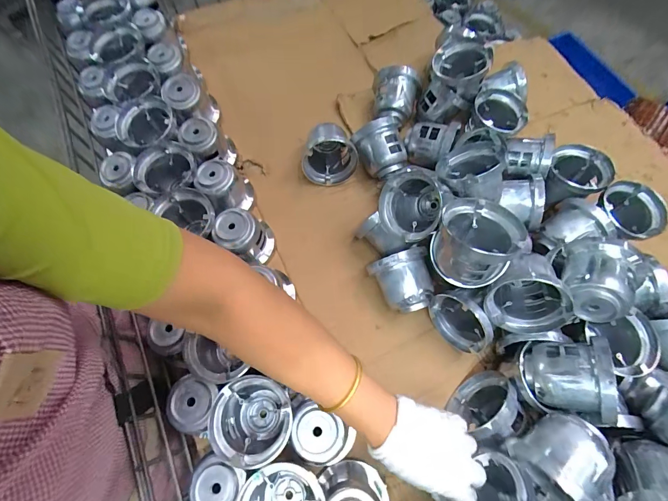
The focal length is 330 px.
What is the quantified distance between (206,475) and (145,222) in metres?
0.301

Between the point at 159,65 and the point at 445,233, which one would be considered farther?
the point at 159,65

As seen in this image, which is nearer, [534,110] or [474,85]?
[474,85]

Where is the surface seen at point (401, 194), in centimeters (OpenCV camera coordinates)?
(9.6, -8.1, 47.8)

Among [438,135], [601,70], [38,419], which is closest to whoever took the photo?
[38,419]

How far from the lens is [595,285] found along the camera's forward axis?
392 millimetres

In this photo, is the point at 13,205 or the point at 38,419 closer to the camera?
the point at 13,205

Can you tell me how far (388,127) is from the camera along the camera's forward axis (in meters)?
0.555

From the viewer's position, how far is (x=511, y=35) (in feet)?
2.638

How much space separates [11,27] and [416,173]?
7.666 ft

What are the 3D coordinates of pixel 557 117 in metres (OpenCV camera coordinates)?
(0.446, -0.265, 0.667)

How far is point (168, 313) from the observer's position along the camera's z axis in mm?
255

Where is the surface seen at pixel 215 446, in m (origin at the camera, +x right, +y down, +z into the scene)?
(-0.133, 0.219, 0.373)

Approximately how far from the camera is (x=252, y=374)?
40.0 centimetres

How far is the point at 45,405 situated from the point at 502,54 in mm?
930

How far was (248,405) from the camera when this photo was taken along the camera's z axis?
438 millimetres

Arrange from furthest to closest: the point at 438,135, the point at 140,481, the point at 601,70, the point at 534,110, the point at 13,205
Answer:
the point at 601,70 → the point at 534,110 → the point at 438,135 → the point at 140,481 → the point at 13,205

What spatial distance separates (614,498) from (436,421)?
0.206m

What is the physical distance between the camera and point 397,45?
30.62 inches

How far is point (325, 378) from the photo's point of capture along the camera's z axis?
301 millimetres

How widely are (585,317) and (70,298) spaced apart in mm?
521

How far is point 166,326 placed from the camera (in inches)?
16.70

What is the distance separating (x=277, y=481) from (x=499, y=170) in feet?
1.596
